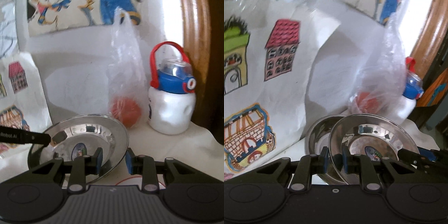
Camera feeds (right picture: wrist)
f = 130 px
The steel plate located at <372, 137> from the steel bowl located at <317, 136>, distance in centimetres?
The straight-line distance between the steel plate located at <372, 137> and the steel bowl located at <317, 136> is 10.0cm.
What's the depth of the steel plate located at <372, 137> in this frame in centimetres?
The distance from the camera to the steel plate located at <372, 137> is 19.3cm.
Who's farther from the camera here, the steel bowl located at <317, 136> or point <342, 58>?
Seen from the camera, of the steel bowl located at <317, 136> and point <342, 58> the further one is the steel bowl located at <317, 136>.
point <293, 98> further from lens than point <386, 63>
No.
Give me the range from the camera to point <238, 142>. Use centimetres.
Point <238, 142> sits 11.7cm from the camera.
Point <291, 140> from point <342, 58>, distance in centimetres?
The segment joining point <291, 140> and point <342, 58> has a length of 16.0cm.
